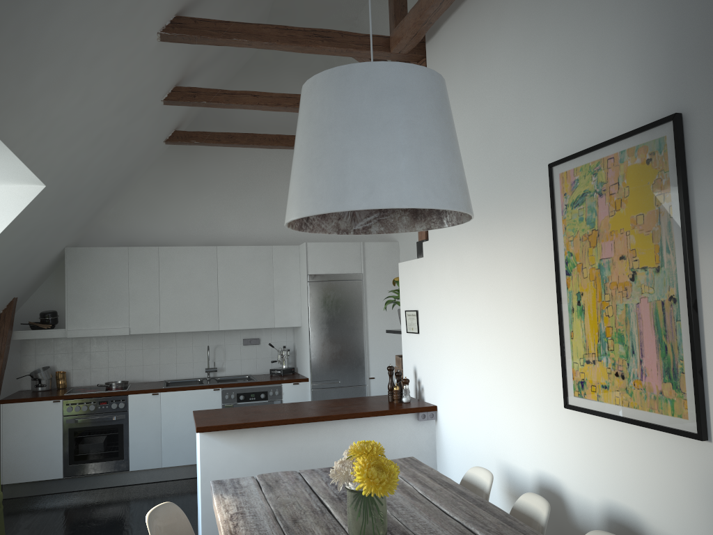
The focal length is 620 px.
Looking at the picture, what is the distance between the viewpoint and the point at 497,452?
3621mm

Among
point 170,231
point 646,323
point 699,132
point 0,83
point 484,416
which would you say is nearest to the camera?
point 699,132

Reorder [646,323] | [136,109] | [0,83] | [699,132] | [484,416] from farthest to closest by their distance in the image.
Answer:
[136,109], [484,416], [0,83], [646,323], [699,132]

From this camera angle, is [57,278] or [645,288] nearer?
[645,288]

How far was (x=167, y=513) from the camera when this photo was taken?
2.75 metres

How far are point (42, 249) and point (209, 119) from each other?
8.27 feet

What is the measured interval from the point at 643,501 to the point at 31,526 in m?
4.62

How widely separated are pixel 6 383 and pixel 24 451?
3.25ft

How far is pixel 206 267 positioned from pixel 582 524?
474 cm

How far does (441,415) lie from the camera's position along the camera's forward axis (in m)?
4.37

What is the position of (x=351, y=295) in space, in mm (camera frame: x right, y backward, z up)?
(-57, -6712, -307)

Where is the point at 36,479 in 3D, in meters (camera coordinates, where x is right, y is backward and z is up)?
(-2.98, -5.75, -1.98)

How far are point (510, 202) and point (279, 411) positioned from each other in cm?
224

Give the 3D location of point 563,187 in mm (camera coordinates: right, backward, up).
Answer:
(977, -2913, 379)

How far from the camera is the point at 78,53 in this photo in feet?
10.7

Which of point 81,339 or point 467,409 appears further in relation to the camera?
point 81,339

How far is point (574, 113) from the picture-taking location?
2872 millimetres

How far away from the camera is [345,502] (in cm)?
274

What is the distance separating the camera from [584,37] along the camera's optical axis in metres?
2.79

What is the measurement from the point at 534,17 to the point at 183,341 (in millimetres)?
5165

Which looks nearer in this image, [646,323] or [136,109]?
[646,323]

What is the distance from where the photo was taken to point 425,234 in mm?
4683

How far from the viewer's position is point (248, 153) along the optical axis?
7292 millimetres
